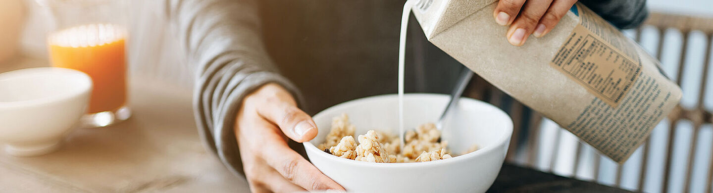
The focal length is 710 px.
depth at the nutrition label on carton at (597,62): 18.8 in
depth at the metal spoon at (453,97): 21.8 in
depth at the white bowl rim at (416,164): 17.3 in
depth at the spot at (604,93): 19.1 in
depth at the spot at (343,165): 17.7 in
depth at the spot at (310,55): 30.2 in
